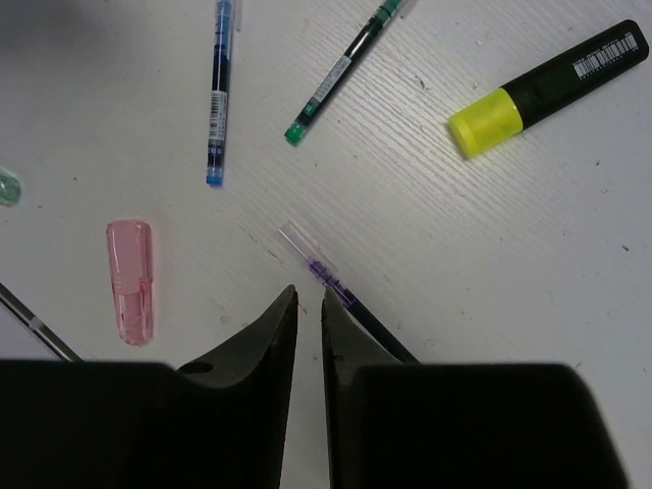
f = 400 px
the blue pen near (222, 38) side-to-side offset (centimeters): 6 left
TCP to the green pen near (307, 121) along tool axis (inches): 5
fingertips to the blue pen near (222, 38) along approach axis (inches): 7
